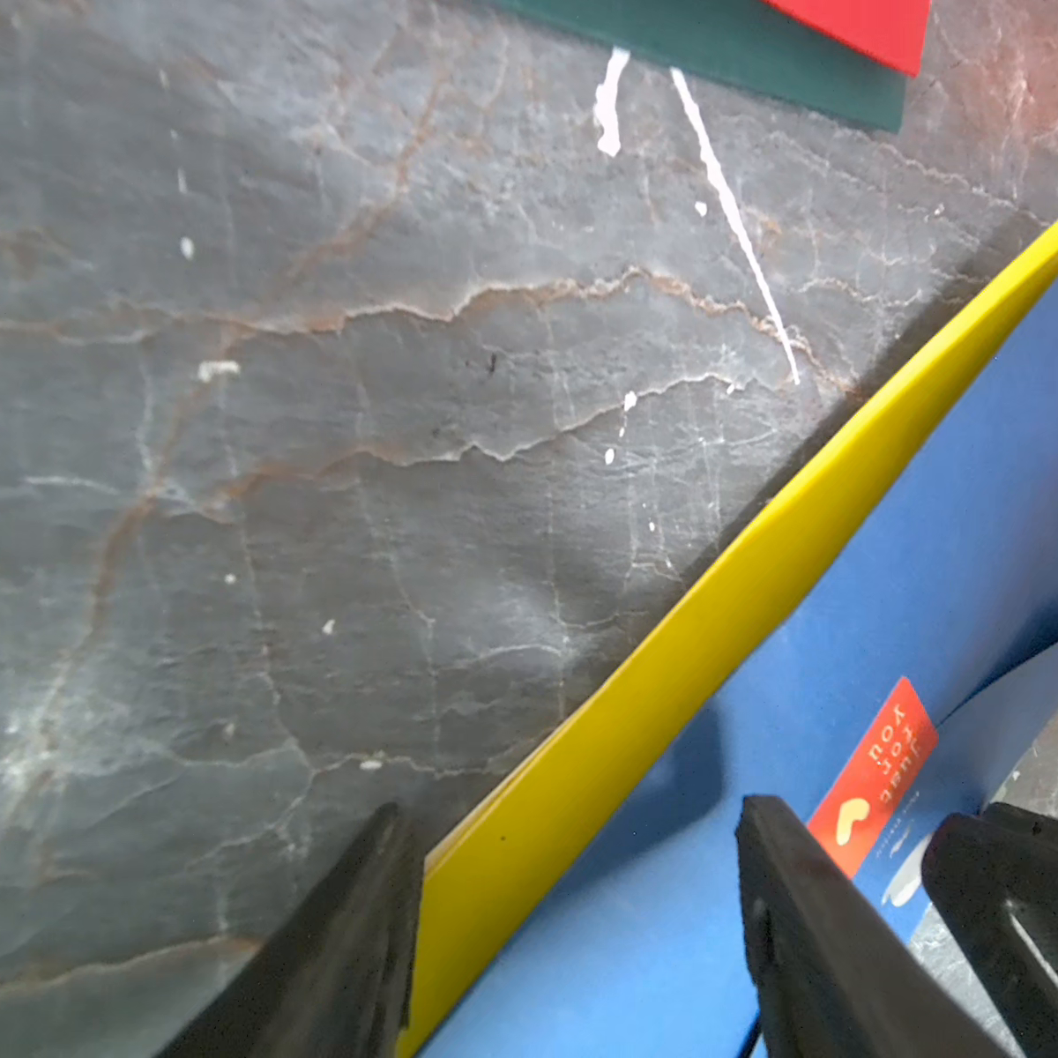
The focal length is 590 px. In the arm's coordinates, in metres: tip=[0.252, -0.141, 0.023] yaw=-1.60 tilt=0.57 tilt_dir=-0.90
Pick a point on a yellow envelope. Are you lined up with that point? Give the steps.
Yellow envelope: pixel (517, 843)
Where the gripper would land: (550, 804)
Offset right in the picture ~ -0.007 m
Offset up in the picture ~ -0.004 m
Picture right, in the arm's axes = (cos(yaw), sin(yaw)) = (cos(-1.60), sin(-1.60)) = (-0.029, -1.000)
Picture up, in the arm's axes = (-sin(yaw), cos(yaw)) = (1.000, -0.029)
Move = offset right * picture right + offset up * picture up = -0.007 * (-0.029, -1.000) + (-0.004) * (1.000, -0.029) = (-0.004, 0.007) m
New position = tip + move = (0.252, -0.141) + (-0.004, 0.007) = (0.248, -0.134) m
Distance to move = sqrt((-0.004)**2 + 0.007**2) = 0.008 m
Lined up (within 0.02 m)? 0.008 < 0.02, so yes
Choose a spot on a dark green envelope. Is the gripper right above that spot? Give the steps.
Dark green envelope: pixel (734, 41)
Where the gripper would land: (550, 804)
Offset right in the picture ~ 0.035 m
Offset up in the picture ~ 0.126 m
Picture right, in the arm's axes = (cos(yaw), sin(yaw)) = (cos(-1.60), sin(-1.60)) = (-0.029, -1.000)
Picture up, in the arm's axes = (-sin(yaw), cos(yaw)) = (1.000, -0.029)
Move = offset right * picture right + offset up * picture up = 0.035 * (-0.029, -1.000) + 0.126 * (1.000, -0.029) = (0.125, -0.039) m
New position = tip + move = (0.252, -0.141) + (0.125, -0.039) = (0.377, -0.180) m
Distance to move = sqrt(0.125**2 + (-0.039)**2) = 0.131 m
Lined up (within 0.02 m)? 0.131 >= 0.02, so no
